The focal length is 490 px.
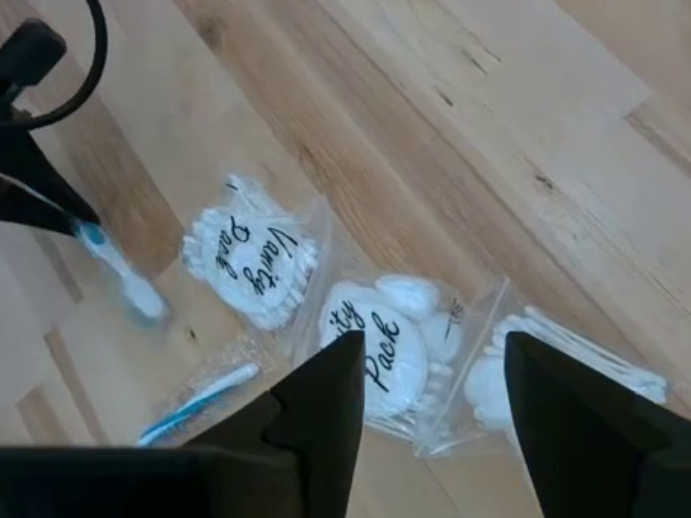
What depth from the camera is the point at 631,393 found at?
2.74 inches

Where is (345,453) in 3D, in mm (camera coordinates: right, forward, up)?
(0, 84, -34)

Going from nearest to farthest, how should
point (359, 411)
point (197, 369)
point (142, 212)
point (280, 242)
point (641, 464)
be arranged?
point (641, 464) < point (359, 411) < point (280, 242) < point (197, 369) < point (142, 212)

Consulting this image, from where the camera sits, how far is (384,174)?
29.3 cm

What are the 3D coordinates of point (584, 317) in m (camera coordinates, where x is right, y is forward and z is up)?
(0.124, 0.242, -0.031)

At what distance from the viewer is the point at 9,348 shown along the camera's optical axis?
0.373 meters

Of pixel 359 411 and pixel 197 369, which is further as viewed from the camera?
pixel 197 369

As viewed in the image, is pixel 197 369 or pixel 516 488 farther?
pixel 197 369

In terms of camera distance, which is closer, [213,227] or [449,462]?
[449,462]

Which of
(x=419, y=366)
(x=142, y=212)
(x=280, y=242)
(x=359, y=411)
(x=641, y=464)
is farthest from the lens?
(x=142, y=212)

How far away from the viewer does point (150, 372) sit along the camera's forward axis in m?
0.328

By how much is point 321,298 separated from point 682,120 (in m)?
0.216

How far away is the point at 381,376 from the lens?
24.9 cm

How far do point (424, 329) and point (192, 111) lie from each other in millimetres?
227

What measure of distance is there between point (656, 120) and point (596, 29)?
0.206ft

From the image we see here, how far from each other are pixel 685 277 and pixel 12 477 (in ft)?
0.894

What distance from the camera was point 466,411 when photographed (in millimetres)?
241

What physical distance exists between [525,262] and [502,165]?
0.056 meters

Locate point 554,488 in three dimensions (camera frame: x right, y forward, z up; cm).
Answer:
(3.5, 7.7, -3.8)

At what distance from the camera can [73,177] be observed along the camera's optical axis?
379mm

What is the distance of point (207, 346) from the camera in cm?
31.6

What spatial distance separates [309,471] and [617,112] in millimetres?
264

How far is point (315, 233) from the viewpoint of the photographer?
0.930 feet
